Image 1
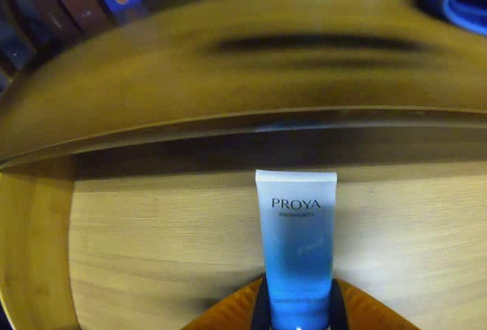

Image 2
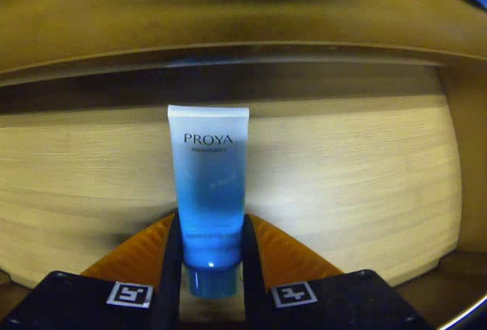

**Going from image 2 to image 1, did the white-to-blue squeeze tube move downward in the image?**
yes

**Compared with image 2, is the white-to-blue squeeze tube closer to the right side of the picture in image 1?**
yes

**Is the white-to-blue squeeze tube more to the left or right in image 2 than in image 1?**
left

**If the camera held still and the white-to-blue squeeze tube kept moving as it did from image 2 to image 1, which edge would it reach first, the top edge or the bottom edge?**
the bottom edge

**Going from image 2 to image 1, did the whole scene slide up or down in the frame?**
down

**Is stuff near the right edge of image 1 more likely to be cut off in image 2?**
no

